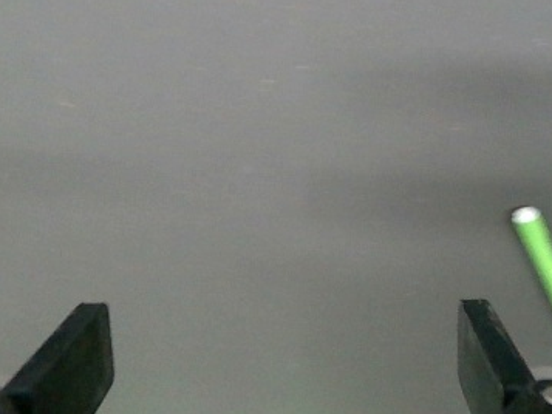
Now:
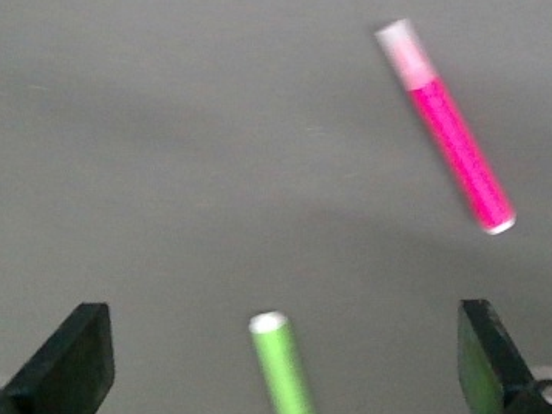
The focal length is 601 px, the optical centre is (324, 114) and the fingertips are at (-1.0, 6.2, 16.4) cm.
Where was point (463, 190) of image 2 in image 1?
out of view
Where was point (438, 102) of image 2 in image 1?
out of view
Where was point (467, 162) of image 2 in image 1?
out of view
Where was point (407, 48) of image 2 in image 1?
out of view
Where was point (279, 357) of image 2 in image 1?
[541, 242]
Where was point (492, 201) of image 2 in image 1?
out of view
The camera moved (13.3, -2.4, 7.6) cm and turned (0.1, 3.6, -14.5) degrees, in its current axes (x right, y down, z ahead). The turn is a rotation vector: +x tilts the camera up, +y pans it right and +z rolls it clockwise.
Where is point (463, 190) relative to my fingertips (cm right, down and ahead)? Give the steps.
Same point in image 1: out of view, so can't triangulate
Depth by eye ≈ 34.1 cm
Right of the camera = (x - centre x) × depth / focal length = (463 - 324) × 34.1 / 601 = 7.9 cm
Down from the camera = (y - centre y) × depth / focal length = (190 - 114) × 34.1 / 601 = 4.3 cm
From the fingertips = (right, down, depth) - fingertips = (7.9, 4.3, 34.1) - (-1.0, 6.2, 16.4) = (8.9, -1.9, 17.7) cm
Is that point where the fingertips would close? no
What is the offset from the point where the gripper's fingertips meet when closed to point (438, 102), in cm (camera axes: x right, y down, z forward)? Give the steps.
Same point in image 1: out of view, so can't triangulate
Depth by eye ≈ 31.8 cm
Right of the camera = (x - centre x) × depth / focal length = (438 - 324) × 31.8 / 601 = 6.0 cm
Down from the camera = (y - centre y) × depth / focal length = (102 - 114) × 31.8 / 601 = -0.6 cm
From the fingertips = (right, down, depth) - fingertips = (6.0, -0.6, 31.8) - (-1.0, 6.2, 16.4) = (7.0, -6.8, 15.4) cm
Is that point where the fingertips would close? no
